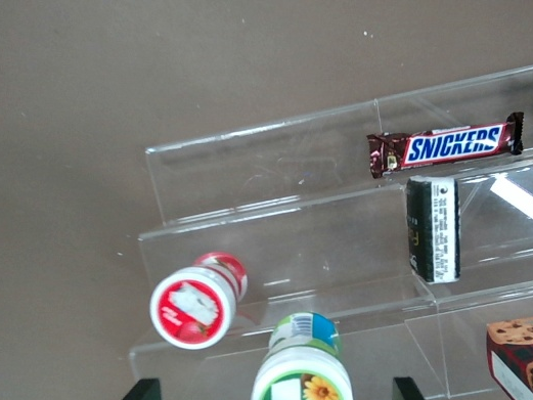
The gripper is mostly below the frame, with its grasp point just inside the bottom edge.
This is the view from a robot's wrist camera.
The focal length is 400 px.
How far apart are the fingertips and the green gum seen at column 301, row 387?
The green gum seen at column 301, row 387 lies roughly 5 centimetres from the fingertips.
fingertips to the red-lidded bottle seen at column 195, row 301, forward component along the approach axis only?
Counting only the direction the gripper points, the red-lidded bottle seen at column 195, row 301 is ahead of the jaw tips by 11 centimetres.
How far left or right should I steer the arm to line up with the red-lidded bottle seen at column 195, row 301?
Lining my fingers up with the red-lidded bottle seen at column 195, row 301 takes a sideways move of 6 centimetres to the left.
